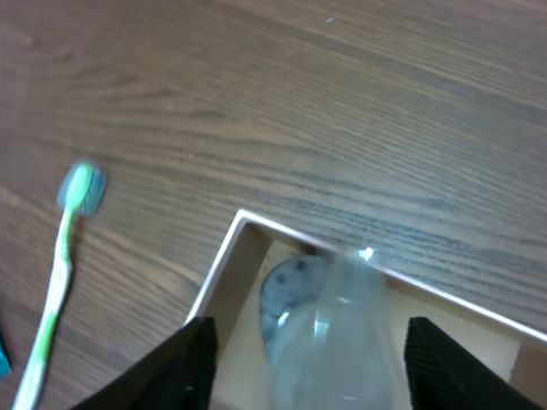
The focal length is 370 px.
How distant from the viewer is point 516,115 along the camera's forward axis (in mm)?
262

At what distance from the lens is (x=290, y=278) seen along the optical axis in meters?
0.162

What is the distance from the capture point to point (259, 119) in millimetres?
290

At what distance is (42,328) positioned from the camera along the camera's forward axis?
0.269 m

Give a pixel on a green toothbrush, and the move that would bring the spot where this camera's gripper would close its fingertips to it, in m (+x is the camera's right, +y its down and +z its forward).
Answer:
[55,297], offset (-0.161, 0.031, 0.178)

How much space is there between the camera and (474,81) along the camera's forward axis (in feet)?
0.891

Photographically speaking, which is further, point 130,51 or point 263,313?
point 130,51

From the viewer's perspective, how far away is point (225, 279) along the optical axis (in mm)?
179

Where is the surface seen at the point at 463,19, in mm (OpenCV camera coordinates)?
(153, -149, 283)

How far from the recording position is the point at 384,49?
28.7 centimetres

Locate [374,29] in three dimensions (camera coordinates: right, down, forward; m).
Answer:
(0.082, -0.143, 0.292)

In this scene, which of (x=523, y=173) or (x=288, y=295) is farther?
(x=523, y=173)

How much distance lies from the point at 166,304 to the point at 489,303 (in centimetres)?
22.4

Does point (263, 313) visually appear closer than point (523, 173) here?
Yes

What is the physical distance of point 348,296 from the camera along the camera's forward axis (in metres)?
0.147

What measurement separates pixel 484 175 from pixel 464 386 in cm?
23.9

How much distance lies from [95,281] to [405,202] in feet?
0.765

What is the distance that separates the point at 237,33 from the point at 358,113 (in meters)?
0.122
